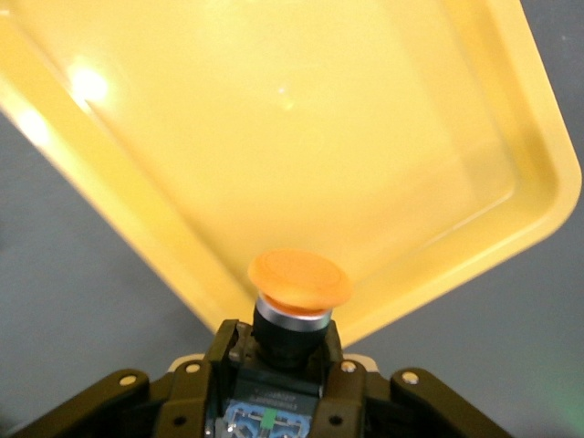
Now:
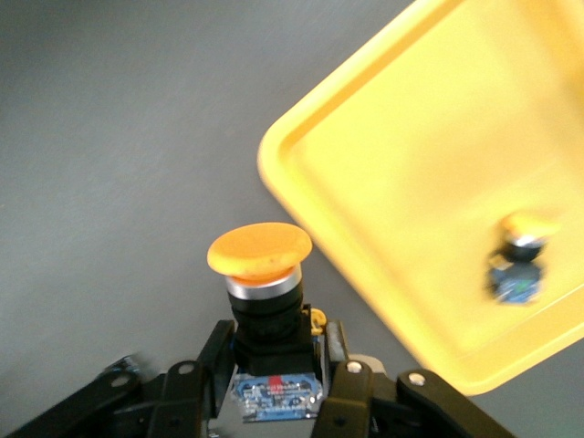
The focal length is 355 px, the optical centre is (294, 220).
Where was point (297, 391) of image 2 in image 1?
moved
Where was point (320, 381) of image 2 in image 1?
moved
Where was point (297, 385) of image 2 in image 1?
moved
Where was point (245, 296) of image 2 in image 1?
moved
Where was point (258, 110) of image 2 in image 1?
out of view
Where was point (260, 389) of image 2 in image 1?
moved
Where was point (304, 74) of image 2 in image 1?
out of view
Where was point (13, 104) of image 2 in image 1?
out of view
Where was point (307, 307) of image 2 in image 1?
moved
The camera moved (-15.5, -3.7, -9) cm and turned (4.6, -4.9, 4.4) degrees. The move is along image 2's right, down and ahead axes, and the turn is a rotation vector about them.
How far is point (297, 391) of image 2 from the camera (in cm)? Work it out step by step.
Same point in image 1: it moved, so can't triangulate
Depth by eye ≈ 14.1 cm
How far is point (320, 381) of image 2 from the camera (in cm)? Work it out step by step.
Same point in image 1: it moved, so can't triangulate
Depth by eye ≈ 14.2 cm
